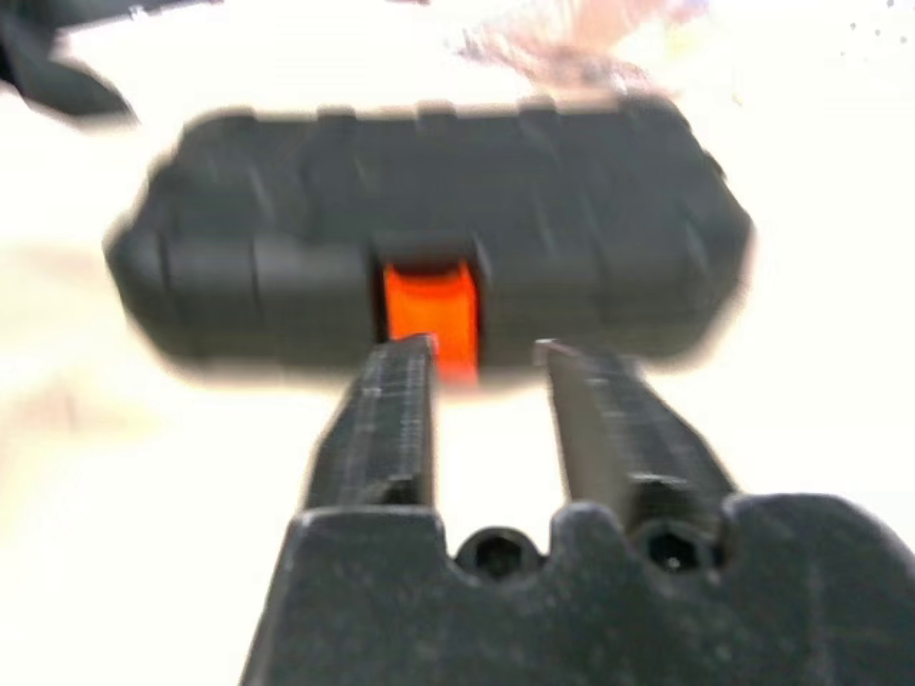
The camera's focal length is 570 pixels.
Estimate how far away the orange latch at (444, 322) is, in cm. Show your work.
Actual span ≈ 3.1 cm
Endpoints: (388, 325), (477, 321)
Span in pixels = √((477 - 388)² + (325 - 321)²) = 89 px
Depth = focal length · actual span / span in pixels = 570 · 3.1 / 89 = 19.9 cm
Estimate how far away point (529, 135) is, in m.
0.248
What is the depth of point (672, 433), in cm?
7.2
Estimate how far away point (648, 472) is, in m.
0.066
